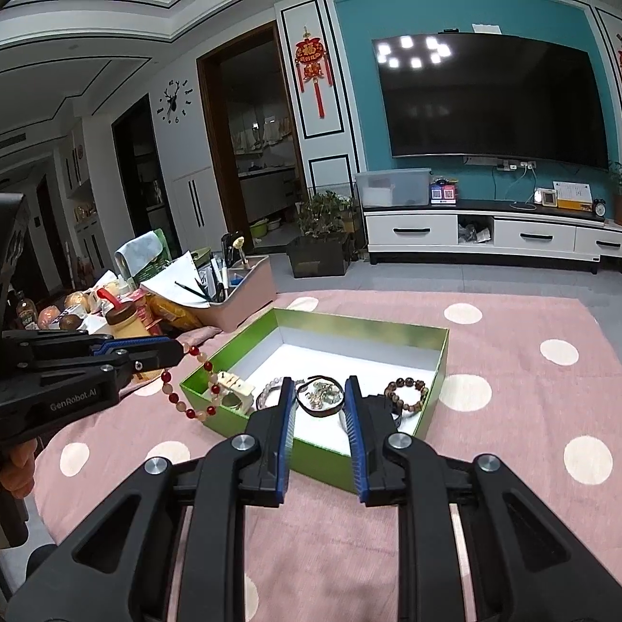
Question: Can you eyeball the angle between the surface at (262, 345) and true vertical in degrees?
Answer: Roughly 1 degree

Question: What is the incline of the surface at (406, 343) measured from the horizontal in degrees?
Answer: Roughly 89 degrees

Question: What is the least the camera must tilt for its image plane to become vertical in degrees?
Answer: Roughly 28 degrees

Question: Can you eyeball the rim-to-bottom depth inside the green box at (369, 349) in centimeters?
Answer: Roughly 7.0 cm

